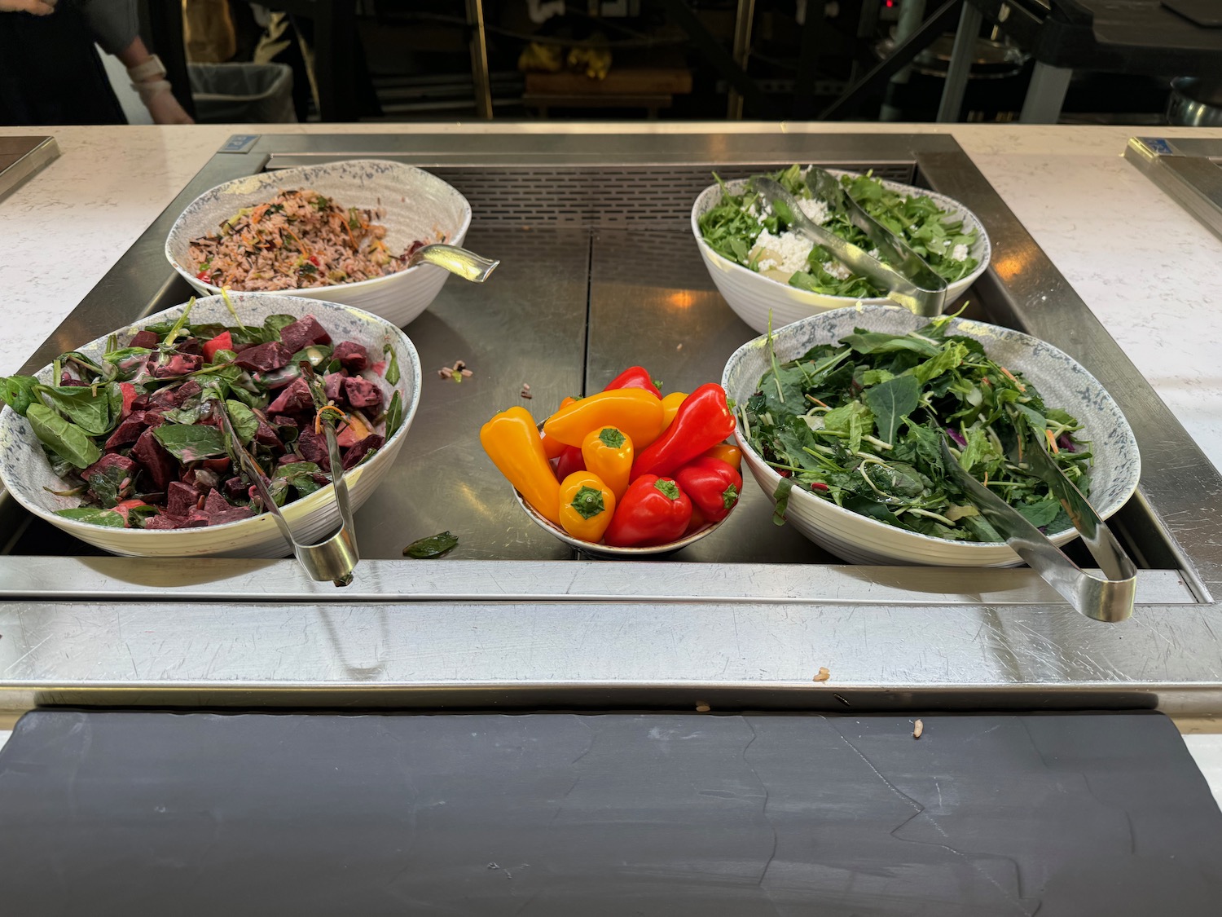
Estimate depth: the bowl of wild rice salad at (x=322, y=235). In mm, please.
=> ~1062 mm
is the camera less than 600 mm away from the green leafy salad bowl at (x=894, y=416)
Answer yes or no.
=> No
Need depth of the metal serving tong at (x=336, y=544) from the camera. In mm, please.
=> ~709 mm
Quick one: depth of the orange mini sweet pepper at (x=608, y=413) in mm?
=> ~806 mm
